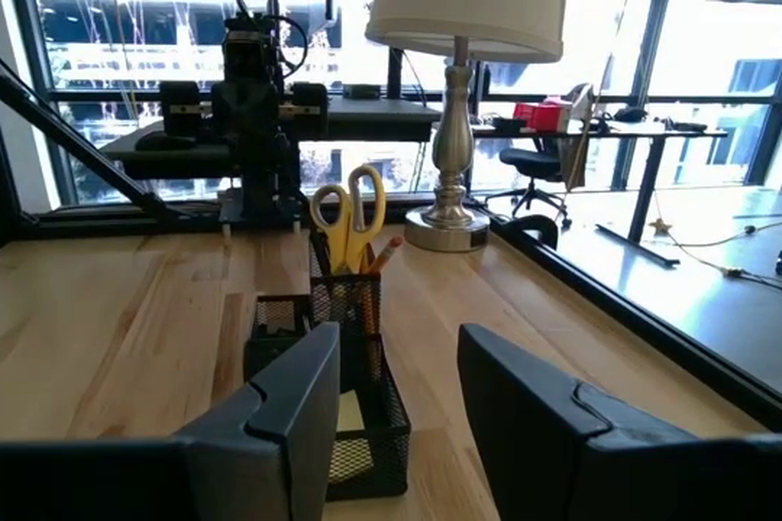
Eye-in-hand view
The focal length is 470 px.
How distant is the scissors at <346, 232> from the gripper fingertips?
~301 mm.
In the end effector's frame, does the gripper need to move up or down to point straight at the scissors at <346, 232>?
Down.
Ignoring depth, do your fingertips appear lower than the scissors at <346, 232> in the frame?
Yes.
